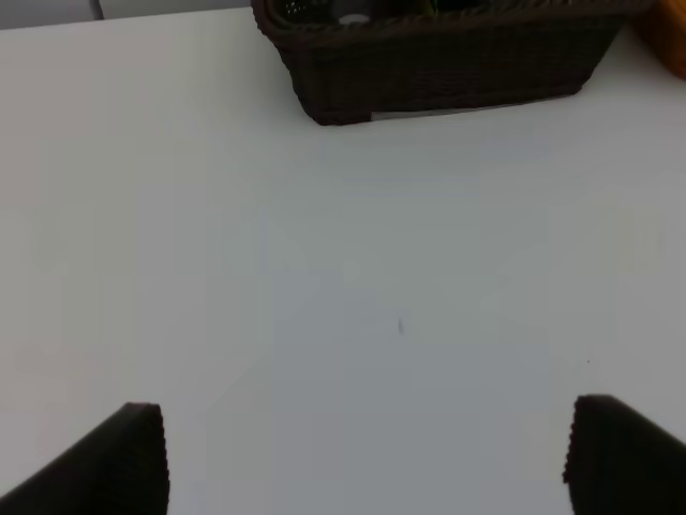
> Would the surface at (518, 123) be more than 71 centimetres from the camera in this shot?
No.
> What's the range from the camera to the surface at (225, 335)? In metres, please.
0.401 metres.
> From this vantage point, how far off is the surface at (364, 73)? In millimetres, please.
474 millimetres.
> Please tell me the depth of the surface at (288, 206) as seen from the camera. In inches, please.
18.4 inches.
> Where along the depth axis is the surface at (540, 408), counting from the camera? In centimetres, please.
36.8 centimetres.
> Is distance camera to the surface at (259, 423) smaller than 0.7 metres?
Yes.
